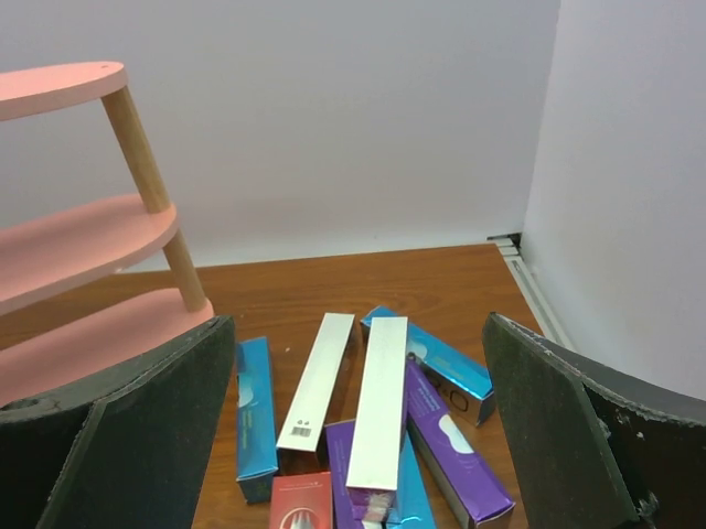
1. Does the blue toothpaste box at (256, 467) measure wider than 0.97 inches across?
Yep
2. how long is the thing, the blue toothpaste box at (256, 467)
7.5 inches
